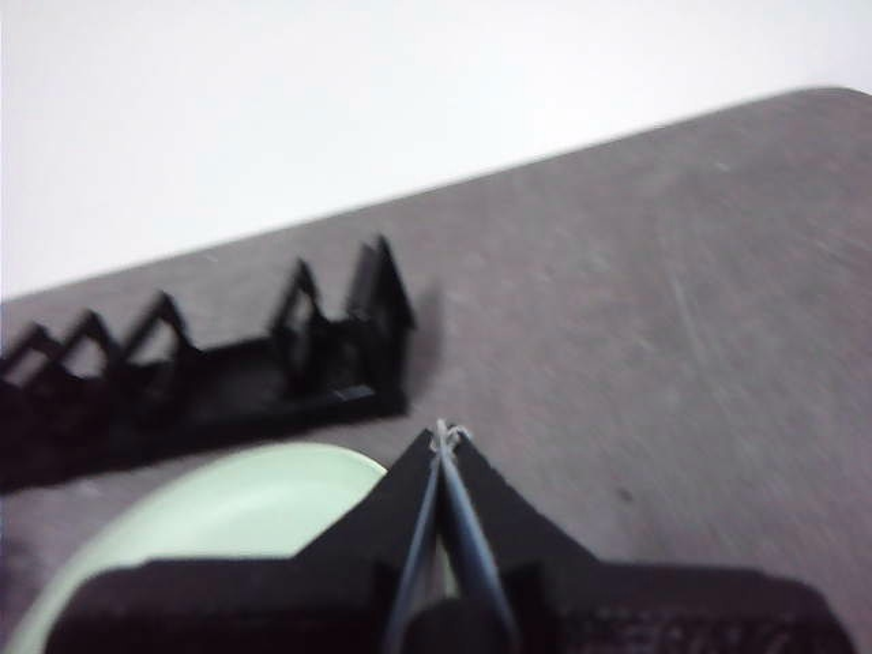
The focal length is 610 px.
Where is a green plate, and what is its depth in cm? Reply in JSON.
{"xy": [262, 500], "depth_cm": 35.7}
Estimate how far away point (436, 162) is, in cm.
75.3
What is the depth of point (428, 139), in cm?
73.8
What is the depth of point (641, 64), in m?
0.697
